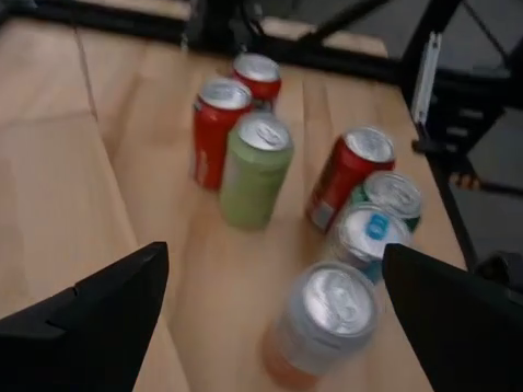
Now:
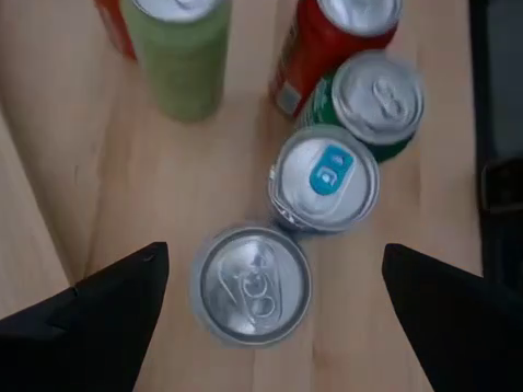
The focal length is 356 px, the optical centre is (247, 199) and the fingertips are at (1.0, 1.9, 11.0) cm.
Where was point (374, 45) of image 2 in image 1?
[384, 168]
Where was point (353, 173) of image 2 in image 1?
[391, 229]
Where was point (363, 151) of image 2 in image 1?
[394, 218]
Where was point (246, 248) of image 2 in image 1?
[328, 276]
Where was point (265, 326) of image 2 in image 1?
[352, 329]
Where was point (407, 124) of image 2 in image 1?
[416, 209]
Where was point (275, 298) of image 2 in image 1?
[355, 309]
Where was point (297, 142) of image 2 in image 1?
[350, 213]
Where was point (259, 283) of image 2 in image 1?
[342, 298]
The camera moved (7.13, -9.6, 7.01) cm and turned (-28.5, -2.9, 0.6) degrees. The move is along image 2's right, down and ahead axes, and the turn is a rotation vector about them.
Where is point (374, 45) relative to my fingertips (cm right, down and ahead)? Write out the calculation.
In image 1: (384, 168)
Lens distortion: small
With the camera's turn undone = (384, 168) rotated by (28.5, 2.9, -0.6) degrees = (434, -42)
Shift in y = -42 - 45 = -87 px
Pixels from centre = -42 - 199 = -241 px
Depth = (focal length · move down - pixels from centre · move ahead) / shift = (356 · (-9.6) - (-241) · 7.01) / (-87) = (-3417.6 - (-1689.41)) / (-87) = -1728.19 / (-87) = 19.9 cm
Right of the camera = (x - centre x) · depth / focal length = (374 - 247) · 19.9 / 356 = 7.1 cm
Down from the camera = (y - centre y) · depth / focal length = (45 - 199) · 19.9 / 356 = -8.6 cm
From the fingertips = (right, down, depth) - fingertips = (7.1, -8.6, 19.9) - (1.0, 1.9, 11.0) = (6.1, -10.5, 8.9) cm
Would the fingertips close on that exact spot? no
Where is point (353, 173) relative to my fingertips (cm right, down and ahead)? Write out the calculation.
In image 1: (391, 229)
Lens distortion: small
With the camera's turn undone = (391, 229) rotated by (28.5, 2.9, -0.6) degrees = (426, 39)
Shift in y = 39 - 173 = -134 px
Pixels from centre = 39 - 199 = -160 px
Depth = (focal length · move down - pixels from centre · move ahead) / shift = (356 · (-9.6) - (-160) · 7.01) / (-134) = (-3417.6 - (-1121.6)) / (-134) = -2296 / (-134) = 17.1 cm
Right of the camera = (x - centre x) · depth / focal length = (353 - 247) · 17.1 / 356 = 5.1 cm
Down from the camera = (y - centre y) · depth / focal length = (173 - 199) · 17.1 / 356 = -1.2 cm
From the fingertips = (right, down, depth) - fingertips = (5.1, -1.2, 17.1) - (1.0, 1.9, 11.0) = (4.1, -3.1, 6.1) cm
Would the fingertips close on that exact spot? no
